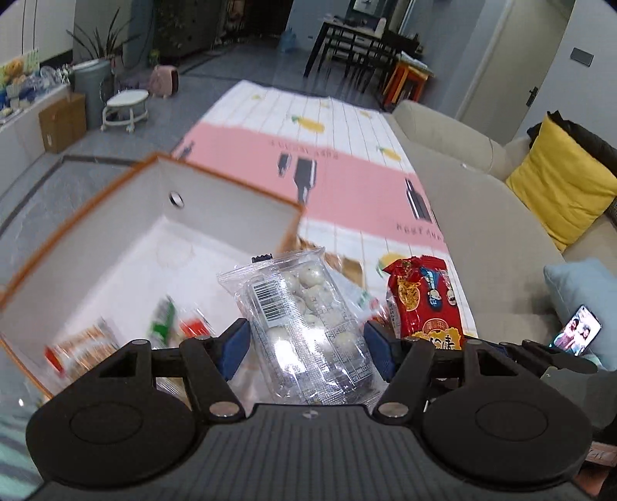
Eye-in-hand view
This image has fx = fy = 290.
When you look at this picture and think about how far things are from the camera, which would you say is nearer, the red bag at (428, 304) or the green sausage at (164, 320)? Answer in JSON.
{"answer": "red bag"}
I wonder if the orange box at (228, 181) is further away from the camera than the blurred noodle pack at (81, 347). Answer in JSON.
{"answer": true}
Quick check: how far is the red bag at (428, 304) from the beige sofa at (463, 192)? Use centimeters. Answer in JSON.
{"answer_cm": 69}
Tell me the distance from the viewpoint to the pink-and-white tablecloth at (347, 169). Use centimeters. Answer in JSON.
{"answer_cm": 63}
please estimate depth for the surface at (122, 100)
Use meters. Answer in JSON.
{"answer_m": 1.14}
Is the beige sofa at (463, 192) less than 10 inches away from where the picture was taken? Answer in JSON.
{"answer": false}
